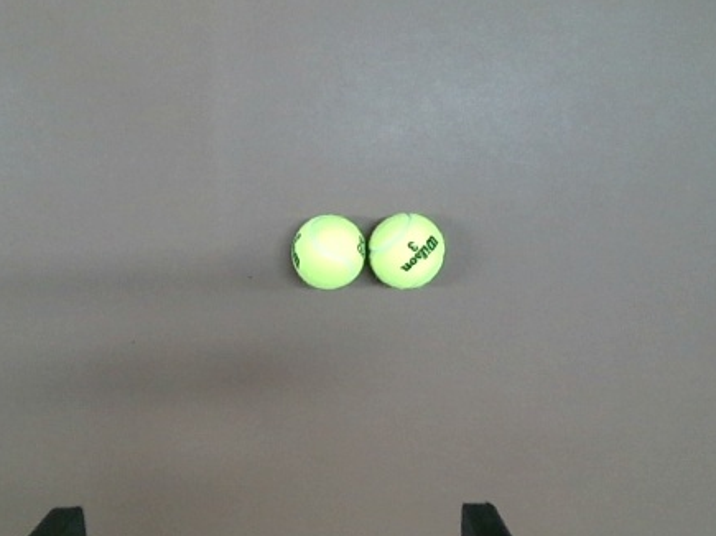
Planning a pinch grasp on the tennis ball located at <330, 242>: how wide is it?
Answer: 6.4 cm
